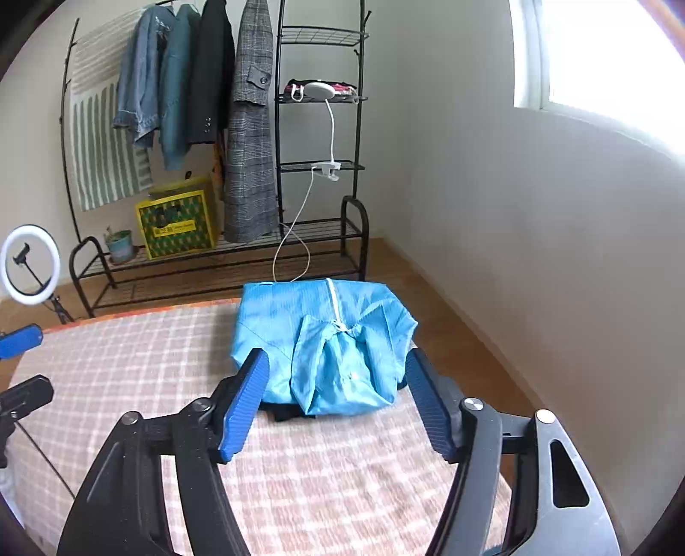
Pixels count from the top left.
In this picture, how far from the camera is point x=125, y=305?
Answer: 1001 mm
In this picture, how far from the camera is point x=534, y=260?
Answer: 670 mm
In this picture, how far from the camera is point x=167, y=381?
Answer: 402 mm
In this picture, how far from the camera is point x=454, y=268?
Answer: 1074 mm
In this picture, how far from the camera is point x=512, y=309?
Answer: 782 mm
In this picture, how far from the camera is point x=378, y=230?
Answer: 1695 mm
Say the depth of point x=511, y=285.
Answer: 777 mm
